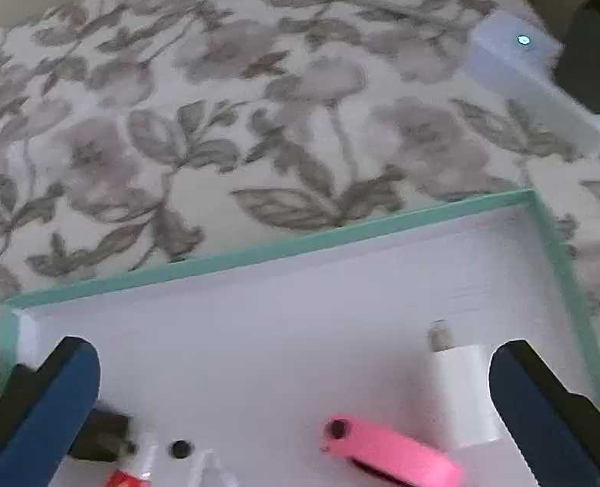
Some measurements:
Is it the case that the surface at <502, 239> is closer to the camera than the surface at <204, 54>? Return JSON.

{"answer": true}

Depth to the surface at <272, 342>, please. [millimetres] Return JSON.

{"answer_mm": 233}

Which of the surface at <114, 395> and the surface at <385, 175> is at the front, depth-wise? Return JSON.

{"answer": "surface at <114, 395>"}

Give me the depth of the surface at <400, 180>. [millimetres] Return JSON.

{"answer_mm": 266}

